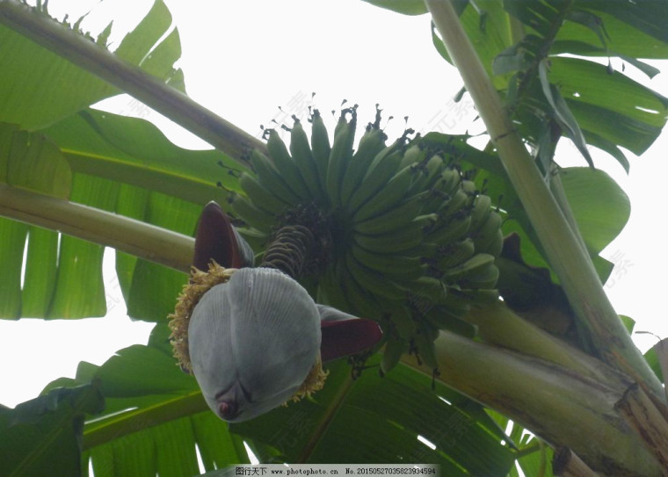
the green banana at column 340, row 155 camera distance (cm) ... 138
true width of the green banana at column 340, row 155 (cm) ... 3
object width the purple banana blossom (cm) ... 14
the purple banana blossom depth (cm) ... 104
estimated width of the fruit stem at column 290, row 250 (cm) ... 5
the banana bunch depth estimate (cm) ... 133
